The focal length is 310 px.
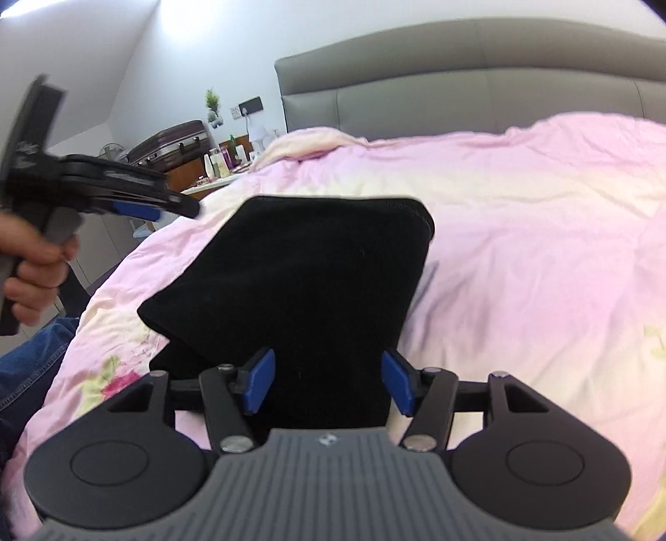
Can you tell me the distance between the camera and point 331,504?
41 mm

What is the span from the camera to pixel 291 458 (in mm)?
52

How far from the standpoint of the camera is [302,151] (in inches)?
35.86

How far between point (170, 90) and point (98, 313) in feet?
6.41

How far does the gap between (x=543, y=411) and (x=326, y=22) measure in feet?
5.17

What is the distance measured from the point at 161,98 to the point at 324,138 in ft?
5.45

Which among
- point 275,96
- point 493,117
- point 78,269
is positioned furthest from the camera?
point 78,269

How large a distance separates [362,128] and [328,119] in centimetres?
16.8

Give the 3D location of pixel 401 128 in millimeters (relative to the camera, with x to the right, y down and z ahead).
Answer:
(267, -538, 1010)

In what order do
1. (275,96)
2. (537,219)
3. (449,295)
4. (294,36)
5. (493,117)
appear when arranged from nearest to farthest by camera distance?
(449,295)
(537,219)
(493,117)
(294,36)
(275,96)

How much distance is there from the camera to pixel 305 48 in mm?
1190

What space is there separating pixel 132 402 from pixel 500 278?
11.73 inches

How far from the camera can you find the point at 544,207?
0.35 m

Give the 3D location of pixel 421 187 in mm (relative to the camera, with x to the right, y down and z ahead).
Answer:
(165, -158, 512)

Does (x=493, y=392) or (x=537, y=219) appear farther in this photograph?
(x=537, y=219)

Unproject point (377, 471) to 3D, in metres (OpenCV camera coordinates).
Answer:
(0.009, 0.035, 0.048)

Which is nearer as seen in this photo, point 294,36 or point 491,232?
point 491,232

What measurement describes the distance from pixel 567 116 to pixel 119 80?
2857 millimetres

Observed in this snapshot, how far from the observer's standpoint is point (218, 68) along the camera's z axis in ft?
4.69

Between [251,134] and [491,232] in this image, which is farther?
[251,134]

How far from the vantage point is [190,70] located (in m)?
1.50

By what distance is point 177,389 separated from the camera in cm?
8.0

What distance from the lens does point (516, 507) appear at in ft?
0.11
